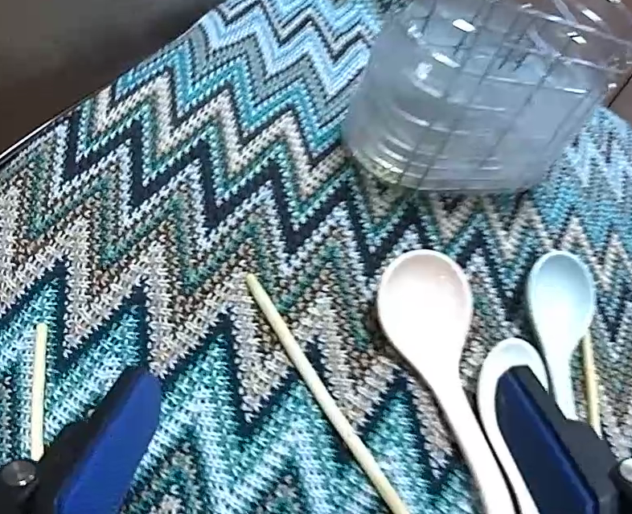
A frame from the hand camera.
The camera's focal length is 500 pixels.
How much more depth does the surface at column 502, row 260 have than the surface at column 120, row 341? Reply in plain English. Answer: The extra depth of the surface at column 502, row 260 over the surface at column 120, row 341 is 7.7 cm.
The surface at column 170, row 202 vs the surface at column 196, row 49: is the first one nearer the camera? Return a boolean. Answer: true
I'd like the distance from the camera to the surface at column 116, row 328. Reply in plain English. Answer: The scene depth at the surface at column 116, row 328 is 19.7 cm.
how far apart the surface at column 293, row 470 and the surface at column 196, row 49
Reply in plain English. Answer: The surface at column 293, row 470 and the surface at column 196, row 49 sit about 25.5 cm from each other.
what depth is the surface at column 133, row 305 at
Reply in plain English. Answer: From where the picture was taken, the surface at column 133, row 305 is about 20.4 cm away.
Now find how far the surface at column 120, row 341 is from the surface at column 502, row 260. Reply in plain English. Answer: The surface at column 502, row 260 and the surface at column 120, row 341 sit about 20.7 cm from each other.
What is the direct line distance between the surface at column 116, row 328 and the surface at column 133, row 305? Reply in plain English. Answer: Measured point to point, the surface at column 116, row 328 and the surface at column 133, row 305 are 1.3 cm apart.
Estimate the camera's range to the surface at column 293, row 470. Reply in plain English. Answer: The distance from the camera to the surface at column 293, row 470 is 18.4 cm.
